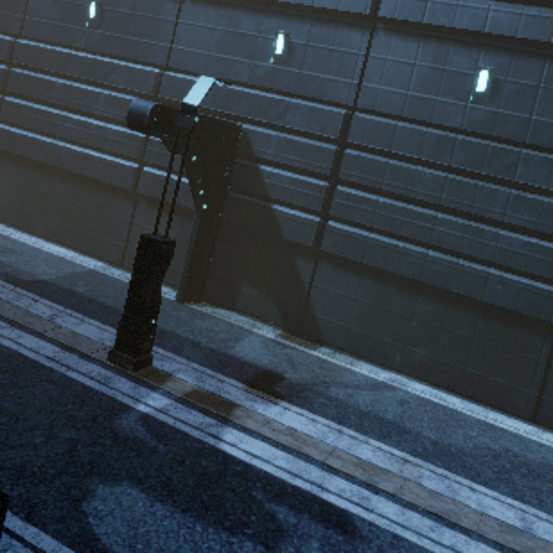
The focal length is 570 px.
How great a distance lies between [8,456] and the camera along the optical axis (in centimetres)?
846

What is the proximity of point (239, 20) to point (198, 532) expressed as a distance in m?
12.6

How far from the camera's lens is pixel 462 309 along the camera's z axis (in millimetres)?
13261

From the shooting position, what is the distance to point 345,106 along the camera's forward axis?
14.3 meters

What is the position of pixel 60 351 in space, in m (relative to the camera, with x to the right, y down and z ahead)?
(-3.94, 1.27, 11.83)

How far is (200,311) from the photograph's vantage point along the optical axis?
15.6 metres

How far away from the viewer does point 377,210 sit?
13.7 metres

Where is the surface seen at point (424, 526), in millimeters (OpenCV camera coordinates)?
(2161, 3473, 8550)

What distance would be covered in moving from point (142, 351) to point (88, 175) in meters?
8.43

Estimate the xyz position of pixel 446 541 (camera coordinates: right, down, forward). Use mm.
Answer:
(2403, 3585, 8324)

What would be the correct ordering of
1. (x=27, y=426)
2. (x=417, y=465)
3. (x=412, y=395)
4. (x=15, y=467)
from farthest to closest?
(x=412, y=395)
(x=417, y=465)
(x=27, y=426)
(x=15, y=467)

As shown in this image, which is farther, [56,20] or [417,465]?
[56,20]

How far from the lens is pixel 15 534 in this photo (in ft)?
23.6

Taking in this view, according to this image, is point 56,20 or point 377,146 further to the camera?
point 56,20

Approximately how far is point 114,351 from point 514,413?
28.8ft

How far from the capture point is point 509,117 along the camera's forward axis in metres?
12.2

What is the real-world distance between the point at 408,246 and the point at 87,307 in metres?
7.58

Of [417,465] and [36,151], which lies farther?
[36,151]

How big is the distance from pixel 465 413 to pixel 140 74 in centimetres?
1264

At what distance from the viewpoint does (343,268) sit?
14573 millimetres

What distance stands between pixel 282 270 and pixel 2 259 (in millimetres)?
7383

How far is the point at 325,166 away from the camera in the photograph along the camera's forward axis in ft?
46.8

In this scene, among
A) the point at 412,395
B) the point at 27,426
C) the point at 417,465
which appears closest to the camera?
the point at 27,426
